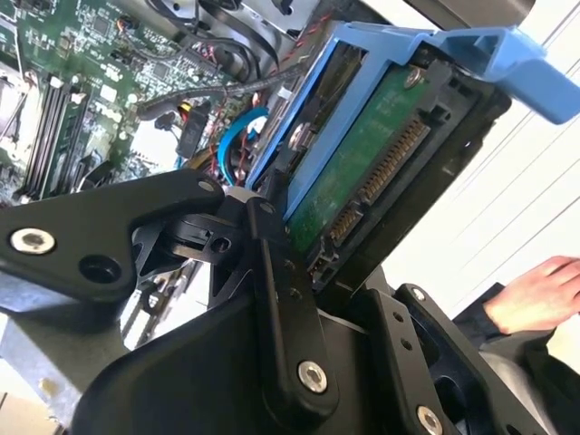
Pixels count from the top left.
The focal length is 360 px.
What distance separates pixel (x=129, y=230) from pixel (x=251, y=220)?
a) 3.7 cm b) 6.4 cm c) 11.3 cm
=> a
What distance separates pixel (x=285, y=45) from pixel (x=39, y=194)?
a) 46.3 cm b) 30.1 cm
=> b
What distance separates pixel (x=252, y=158) from pixel (x=458, y=227)?
a) 43.6 cm b) 15.8 cm c) 26.3 cm d) 9.5 cm
=> c
Give the depth of pixel (x=39, y=194) relative to the camera.
a) 105.7 cm b) 75.2 cm c) 53.5 cm d) 38.1 cm
=> d
Can you tell me which is farther away, pixel (x=251, y=220) or pixel (x=231, y=347)?
a) pixel (x=231, y=347) b) pixel (x=251, y=220)
=> b
does pixel (x=129, y=230) sit further than 4.7 cm away from the lens
a) Yes b) No
=> a
How far from the camera would you say pixel (x=458, y=227) is?
a) 41.9 cm b) 25.0 cm
=> a
